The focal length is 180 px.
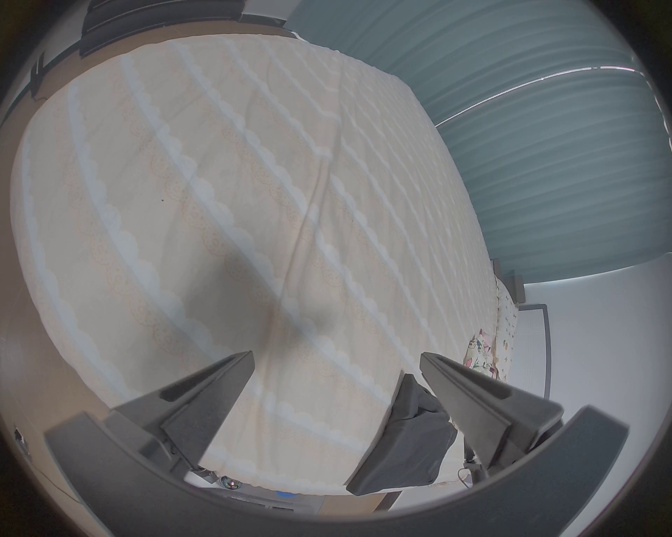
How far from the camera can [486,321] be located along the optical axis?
0.749 meters

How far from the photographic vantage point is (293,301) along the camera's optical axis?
163mm

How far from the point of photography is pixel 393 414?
0.214 metres

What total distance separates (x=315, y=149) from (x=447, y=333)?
1.529 ft

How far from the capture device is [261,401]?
12.8 centimetres

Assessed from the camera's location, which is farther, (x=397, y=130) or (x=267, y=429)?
(x=397, y=130)

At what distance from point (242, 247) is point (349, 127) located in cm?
27.4

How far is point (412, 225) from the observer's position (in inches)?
12.88

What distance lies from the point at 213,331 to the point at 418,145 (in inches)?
25.92

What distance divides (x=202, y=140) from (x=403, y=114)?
637 millimetres

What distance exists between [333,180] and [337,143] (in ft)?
0.231

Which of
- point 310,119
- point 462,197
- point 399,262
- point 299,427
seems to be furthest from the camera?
point 462,197

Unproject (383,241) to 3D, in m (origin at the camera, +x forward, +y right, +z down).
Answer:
(0.260, 0.071, -0.040)

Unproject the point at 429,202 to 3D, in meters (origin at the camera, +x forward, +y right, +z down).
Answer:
(0.413, 0.240, -0.166)

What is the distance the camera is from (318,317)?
0.581 ft

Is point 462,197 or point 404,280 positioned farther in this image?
point 462,197

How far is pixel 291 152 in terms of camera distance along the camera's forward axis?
184 mm

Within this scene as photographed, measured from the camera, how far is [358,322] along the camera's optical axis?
0.209m

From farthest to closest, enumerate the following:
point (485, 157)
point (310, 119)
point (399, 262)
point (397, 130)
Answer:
point (485, 157) > point (397, 130) > point (399, 262) > point (310, 119)

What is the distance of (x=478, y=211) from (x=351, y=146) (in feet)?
5.086

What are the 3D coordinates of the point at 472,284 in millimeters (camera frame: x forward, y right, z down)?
(607, 540, 61)

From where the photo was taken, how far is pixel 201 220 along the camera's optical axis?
12.2cm

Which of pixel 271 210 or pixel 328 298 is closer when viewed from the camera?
pixel 271 210
